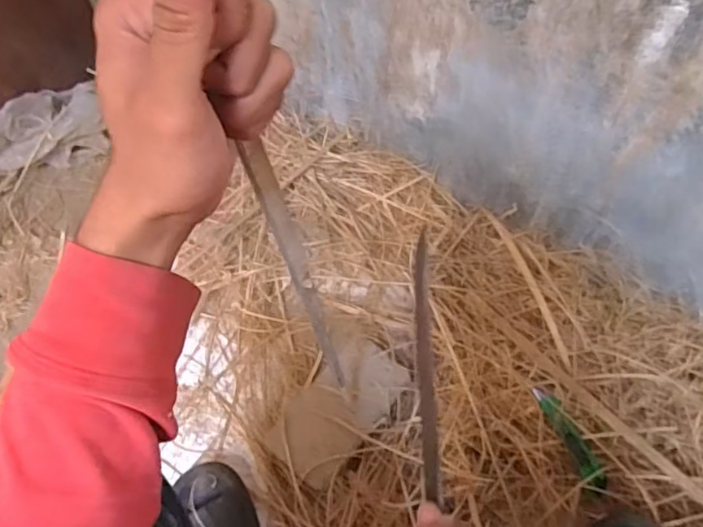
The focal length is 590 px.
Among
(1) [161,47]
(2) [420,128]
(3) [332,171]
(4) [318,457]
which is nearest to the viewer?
(1) [161,47]

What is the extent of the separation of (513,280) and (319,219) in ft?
1.114

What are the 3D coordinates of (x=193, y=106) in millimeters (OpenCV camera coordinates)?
(-57, -57, 212)

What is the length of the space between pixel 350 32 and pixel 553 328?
1.682ft

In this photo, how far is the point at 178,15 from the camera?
199mm

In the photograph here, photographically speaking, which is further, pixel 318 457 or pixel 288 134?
pixel 288 134

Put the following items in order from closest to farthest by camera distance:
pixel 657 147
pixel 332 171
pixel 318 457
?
1. pixel 657 147
2. pixel 318 457
3. pixel 332 171

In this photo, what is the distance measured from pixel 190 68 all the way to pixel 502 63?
62.2cm

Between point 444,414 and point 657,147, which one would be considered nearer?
point 657,147

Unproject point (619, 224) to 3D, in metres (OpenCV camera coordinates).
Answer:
(0.375, -0.055, 0.832)

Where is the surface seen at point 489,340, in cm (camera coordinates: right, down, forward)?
(19.7, 11.0, 84.6)

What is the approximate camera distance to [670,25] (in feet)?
1.959

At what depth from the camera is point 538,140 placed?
31.66 inches

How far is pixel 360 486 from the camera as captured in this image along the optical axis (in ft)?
2.636

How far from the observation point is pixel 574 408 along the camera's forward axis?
2.633 feet

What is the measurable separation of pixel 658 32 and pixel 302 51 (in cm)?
50.5

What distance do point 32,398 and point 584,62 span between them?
2.159 ft

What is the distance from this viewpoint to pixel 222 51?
0.230 meters

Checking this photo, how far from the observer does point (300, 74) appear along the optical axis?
98.9 cm

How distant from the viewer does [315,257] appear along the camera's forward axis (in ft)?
3.278

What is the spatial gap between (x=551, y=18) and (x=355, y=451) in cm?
59.0

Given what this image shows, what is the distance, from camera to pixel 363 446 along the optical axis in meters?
0.806

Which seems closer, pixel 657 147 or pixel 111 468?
pixel 111 468
